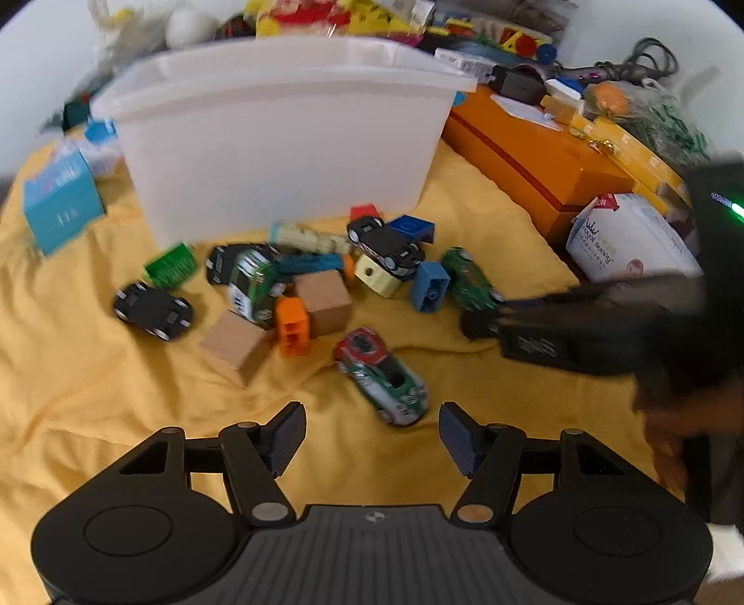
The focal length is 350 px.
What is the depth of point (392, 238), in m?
0.249
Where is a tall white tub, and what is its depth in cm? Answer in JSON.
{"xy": [280, 139], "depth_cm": 20.0}
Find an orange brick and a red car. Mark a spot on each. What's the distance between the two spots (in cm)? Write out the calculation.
Orange brick: at (294, 326), depth: about 19.6 cm
Red car: at (378, 371), depth: about 19.3 cm
Difference in the image plane: about 5.4 cm
Depth difference = 19.6 - 19.3 = 0.3 cm
Straight-line distance = sqrt(difference in the image plane^2 + depth difference^2) = sqrt(5.4^2 + 0.3^2) = 5.4 cm
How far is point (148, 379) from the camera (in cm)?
17.3
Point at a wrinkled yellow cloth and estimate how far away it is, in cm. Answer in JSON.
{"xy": [83, 371], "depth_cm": 16.9}
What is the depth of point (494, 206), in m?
0.324
